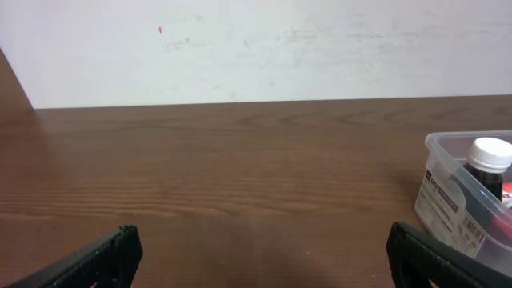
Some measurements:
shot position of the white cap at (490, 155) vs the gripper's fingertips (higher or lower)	higher
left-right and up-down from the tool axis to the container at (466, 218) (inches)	7 to the right, 4 down
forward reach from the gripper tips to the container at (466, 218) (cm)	11
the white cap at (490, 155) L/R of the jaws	right
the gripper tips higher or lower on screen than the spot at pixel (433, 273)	higher
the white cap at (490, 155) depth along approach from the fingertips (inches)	5
